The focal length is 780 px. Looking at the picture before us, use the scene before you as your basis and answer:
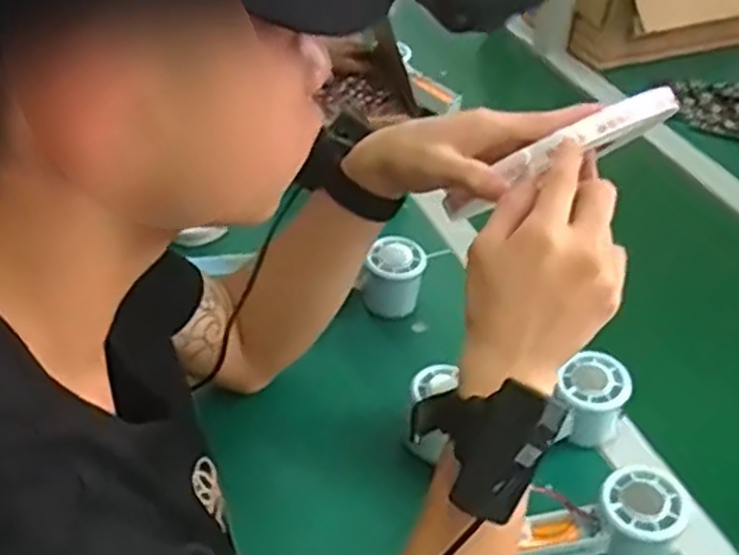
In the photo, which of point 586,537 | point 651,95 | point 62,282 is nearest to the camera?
point 62,282

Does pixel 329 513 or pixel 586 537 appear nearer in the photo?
pixel 586 537

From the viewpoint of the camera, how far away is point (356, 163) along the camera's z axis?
0.54 metres

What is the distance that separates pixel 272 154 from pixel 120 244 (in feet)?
0.24

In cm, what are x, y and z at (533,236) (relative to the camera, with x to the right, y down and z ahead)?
(8.6, -2.2, 40.6)

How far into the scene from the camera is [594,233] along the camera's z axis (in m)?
0.42

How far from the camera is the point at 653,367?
2.729 ft

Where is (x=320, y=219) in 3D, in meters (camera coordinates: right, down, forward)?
(-0.037, -0.043, 0.580)

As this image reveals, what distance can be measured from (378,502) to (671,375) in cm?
39.4

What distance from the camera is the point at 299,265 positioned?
591 mm

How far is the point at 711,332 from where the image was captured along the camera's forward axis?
82.0 cm

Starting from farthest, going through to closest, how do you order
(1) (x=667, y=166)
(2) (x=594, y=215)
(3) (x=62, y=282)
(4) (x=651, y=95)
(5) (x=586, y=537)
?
1. (1) (x=667, y=166)
2. (5) (x=586, y=537)
3. (4) (x=651, y=95)
4. (2) (x=594, y=215)
5. (3) (x=62, y=282)

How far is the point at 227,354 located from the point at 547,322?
0.29m

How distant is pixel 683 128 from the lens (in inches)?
40.56

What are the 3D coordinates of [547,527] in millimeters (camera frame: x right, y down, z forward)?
(124, 174, 540)

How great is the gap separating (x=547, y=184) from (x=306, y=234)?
8.57 inches

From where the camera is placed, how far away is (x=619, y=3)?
109.3 centimetres

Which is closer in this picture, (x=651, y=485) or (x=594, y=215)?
(x=594, y=215)

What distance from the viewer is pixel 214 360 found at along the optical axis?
1.997ft

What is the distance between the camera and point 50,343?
1.096 feet

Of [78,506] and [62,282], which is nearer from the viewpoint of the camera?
[78,506]

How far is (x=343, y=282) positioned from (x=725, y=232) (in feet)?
1.48

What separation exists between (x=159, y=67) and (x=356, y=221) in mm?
342
